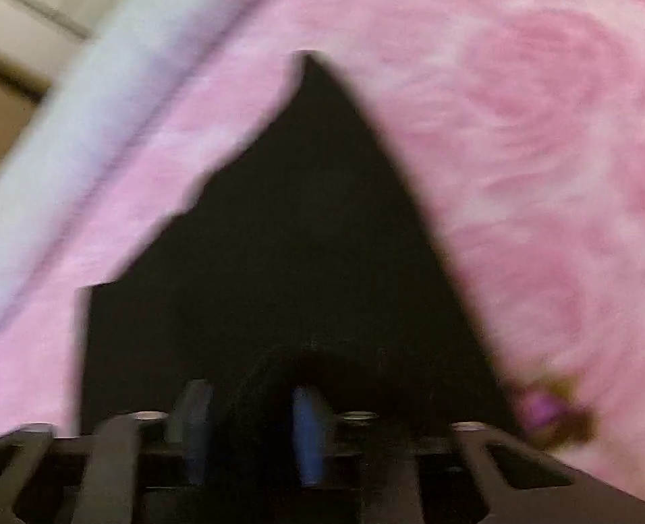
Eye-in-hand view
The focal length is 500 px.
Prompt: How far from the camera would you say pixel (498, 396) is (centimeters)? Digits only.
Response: 21.0

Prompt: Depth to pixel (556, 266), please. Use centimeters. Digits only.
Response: 23.2

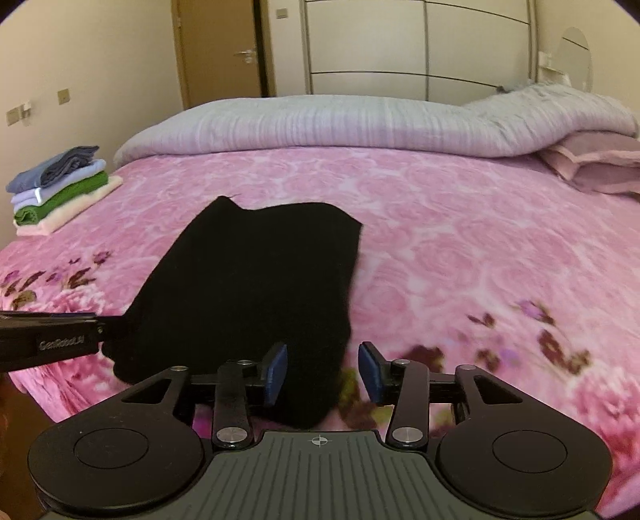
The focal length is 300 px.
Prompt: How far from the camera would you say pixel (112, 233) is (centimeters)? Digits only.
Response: 46.5

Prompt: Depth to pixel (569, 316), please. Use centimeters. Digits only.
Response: 24.3

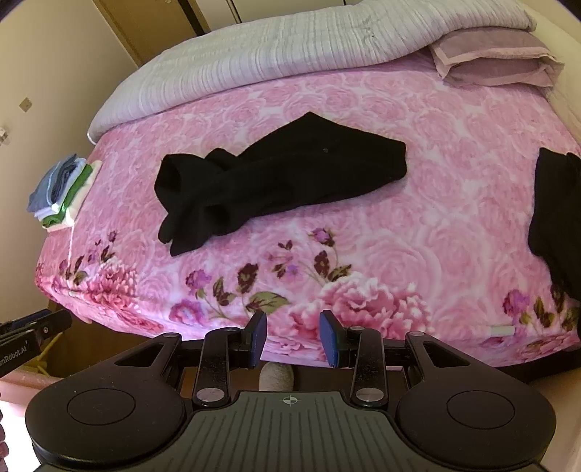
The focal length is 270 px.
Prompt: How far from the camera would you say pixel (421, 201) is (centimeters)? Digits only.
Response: 49.1

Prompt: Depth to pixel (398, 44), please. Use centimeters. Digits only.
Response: 63.8

